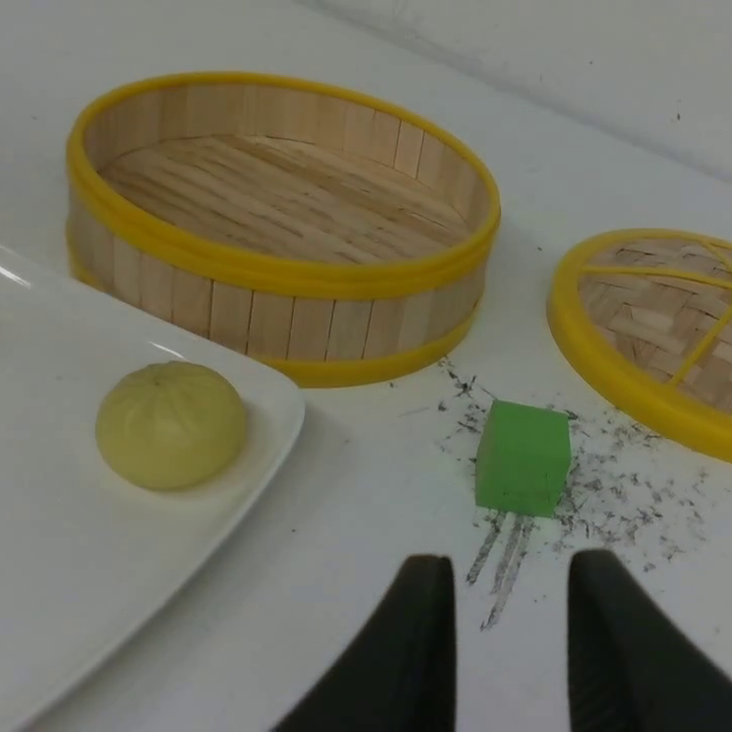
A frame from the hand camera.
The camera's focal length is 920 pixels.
Query: Am I right that the green cube is wider than 0.029 m? Answer yes or no.
Result: Yes.
Query: What distance separates the green cube located at (x=523, y=453) from the woven lid located at (x=722, y=347)? Reply in plain English.
Result: Roughly 0.165 m.
Query: Need depth of the green cube from the camera. Reply in plain English.
Result: Maybe 0.388 m.
